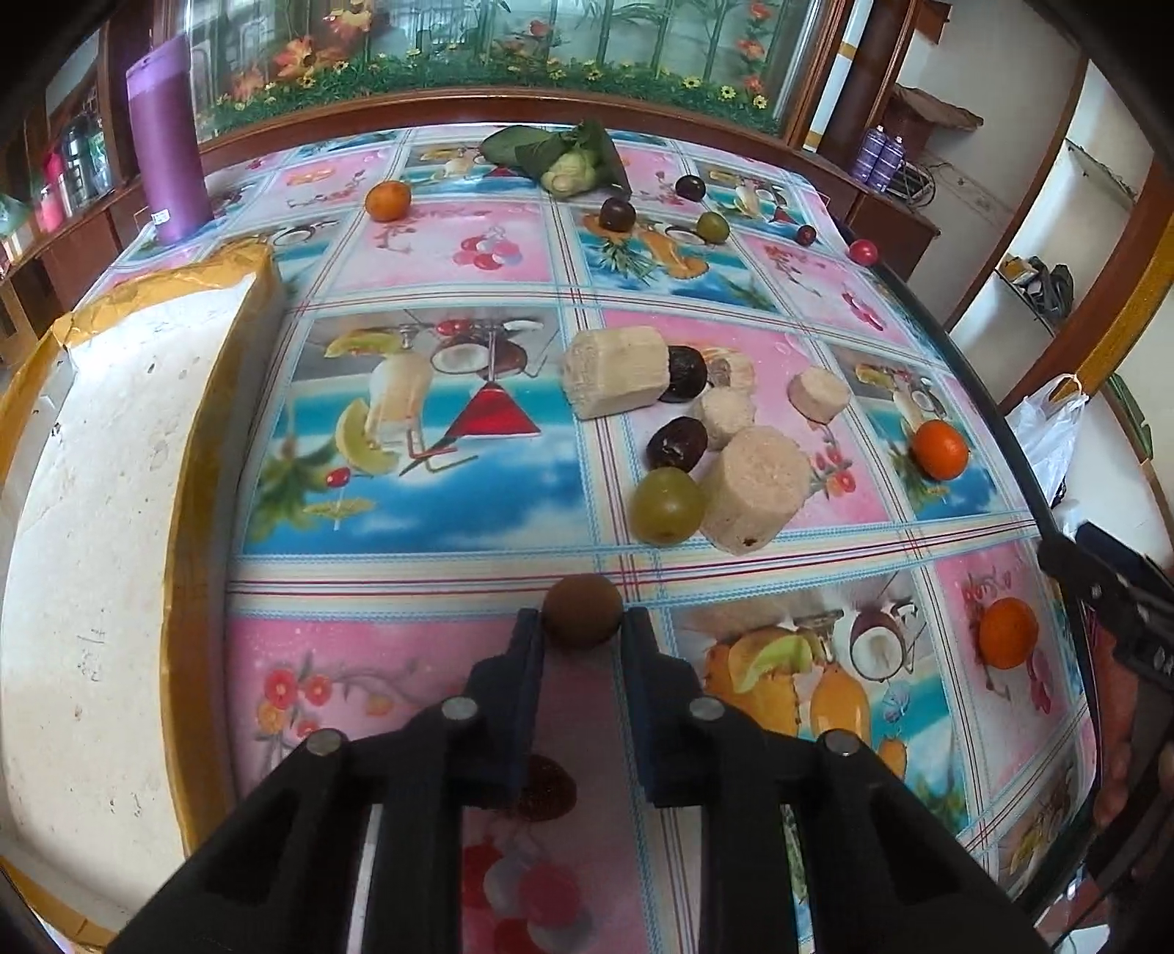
Which is nearest the camera out of the purple bottle at (x=862, y=166) and the green fruit at (x=666, y=511)? Answer in a sentence. Between the purple bottle at (x=862, y=166) and the green fruit at (x=666, y=511), the one closer to the camera is the green fruit.
The green fruit at (x=666, y=511): how wide? Answer in a sentence. The width of the green fruit at (x=666, y=511) is 23 mm.
I need the width of the round brown fruit at (x=580, y=607). Answer in a sentence. For the round brown fruit at (x=580, y=607), the width is 22 mm.
